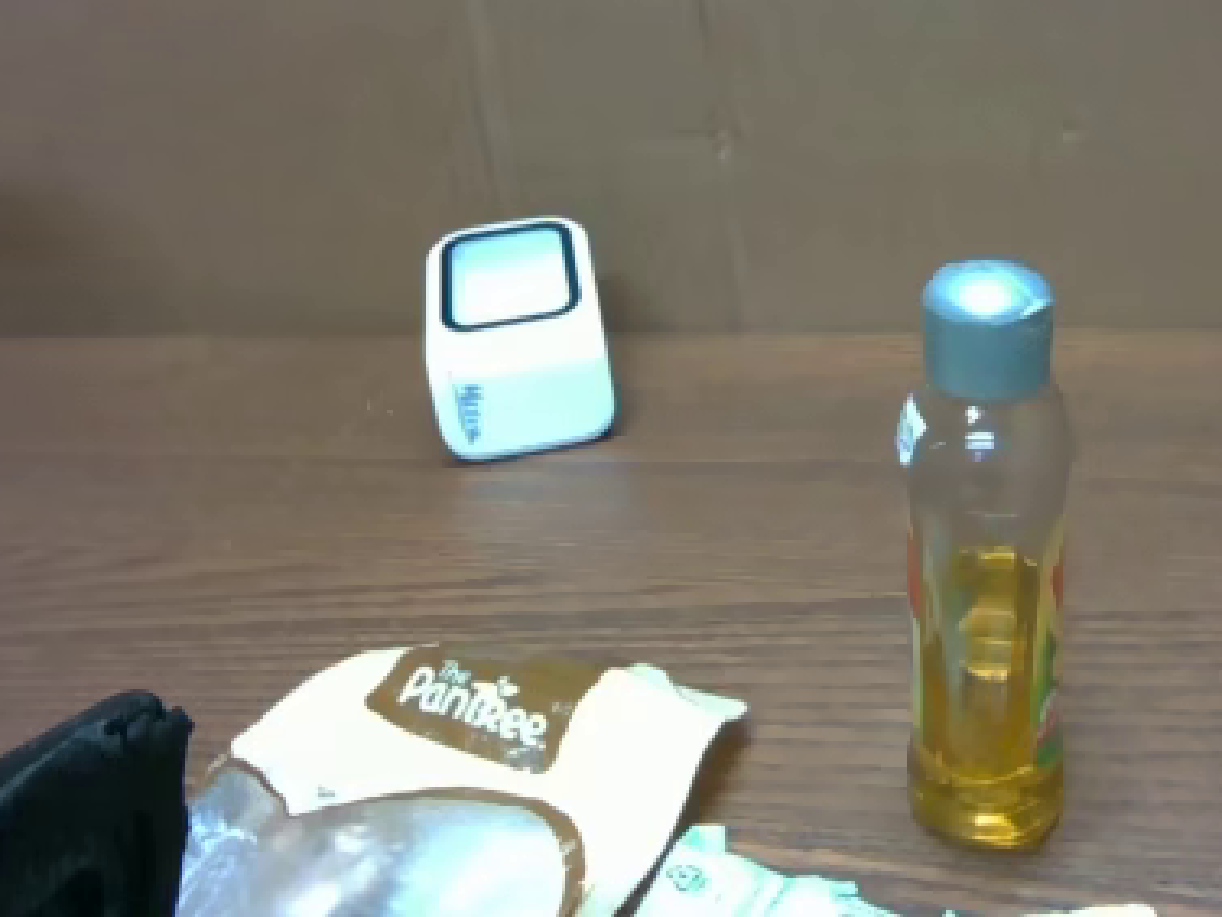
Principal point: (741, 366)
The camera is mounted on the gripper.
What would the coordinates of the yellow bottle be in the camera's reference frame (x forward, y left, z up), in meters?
0.252, -0.058, -0.019
